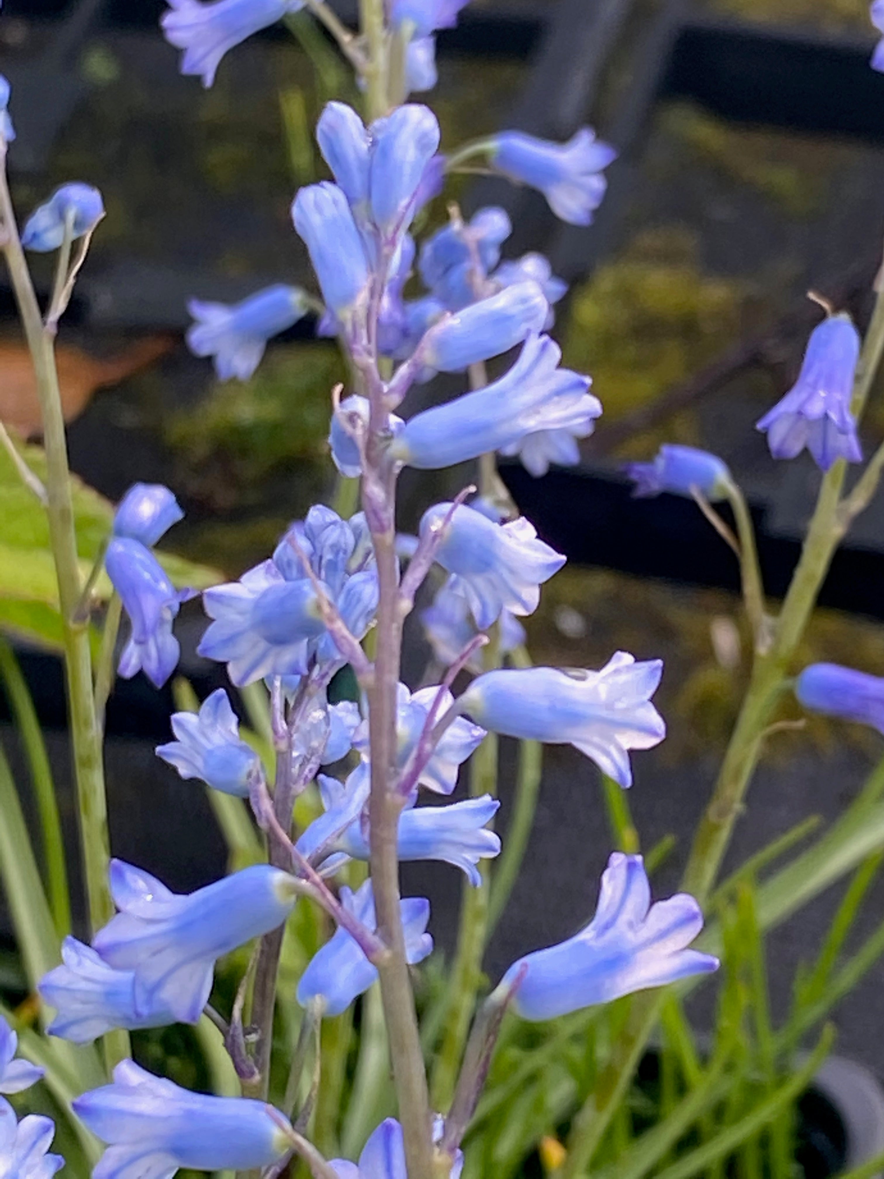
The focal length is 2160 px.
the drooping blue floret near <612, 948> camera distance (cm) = 16.4
